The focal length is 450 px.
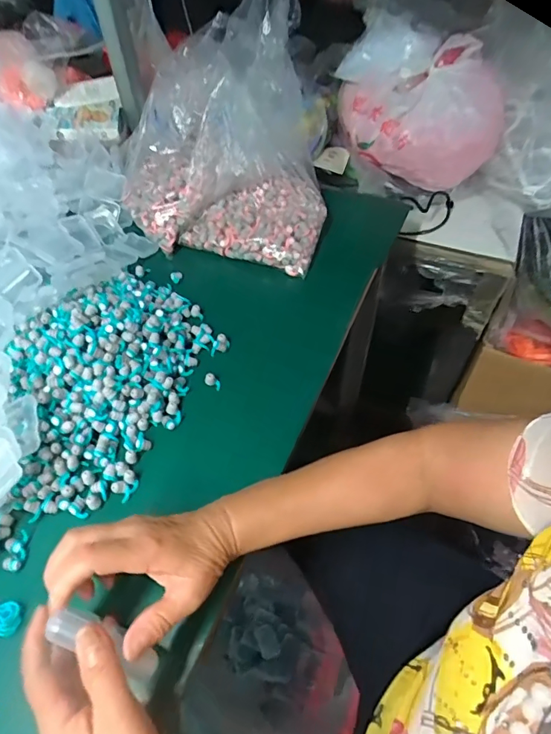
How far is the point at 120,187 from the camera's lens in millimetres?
665

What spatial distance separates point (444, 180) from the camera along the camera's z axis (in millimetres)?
764

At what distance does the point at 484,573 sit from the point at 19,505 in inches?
20.03

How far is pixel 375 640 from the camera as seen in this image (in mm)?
548

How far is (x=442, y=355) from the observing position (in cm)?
97.9

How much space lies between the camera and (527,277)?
83.1cm

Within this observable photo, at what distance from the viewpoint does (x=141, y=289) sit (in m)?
0.562

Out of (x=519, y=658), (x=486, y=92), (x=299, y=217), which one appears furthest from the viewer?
(x=486, y=92)

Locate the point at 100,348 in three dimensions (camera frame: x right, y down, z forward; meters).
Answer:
(-0.173, -0.018, 0.449)

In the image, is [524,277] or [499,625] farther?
[524,277]

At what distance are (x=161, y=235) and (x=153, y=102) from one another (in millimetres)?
178

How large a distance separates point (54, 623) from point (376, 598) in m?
0.404

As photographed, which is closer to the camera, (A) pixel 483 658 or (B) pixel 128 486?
(A) pixel 483 658

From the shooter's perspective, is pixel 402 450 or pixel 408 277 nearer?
pixel 402 450

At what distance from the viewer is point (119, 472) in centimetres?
42.4

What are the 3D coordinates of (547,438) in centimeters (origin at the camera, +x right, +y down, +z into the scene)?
(18.1, 4.8, 30.2)

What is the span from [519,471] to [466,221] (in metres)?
0.616

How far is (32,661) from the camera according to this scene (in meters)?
0.284

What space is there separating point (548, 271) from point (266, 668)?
0.878 metres

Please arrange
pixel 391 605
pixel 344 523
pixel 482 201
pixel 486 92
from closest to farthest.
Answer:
1. pixel 344 523
2. pixel 391 605
3. pixel 486 92
4. pixel 482 201

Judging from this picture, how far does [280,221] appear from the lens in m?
0.610

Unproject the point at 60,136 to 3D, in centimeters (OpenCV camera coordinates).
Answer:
(-34.6, -37.1, 73.0)

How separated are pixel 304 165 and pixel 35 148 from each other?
15.33 inches
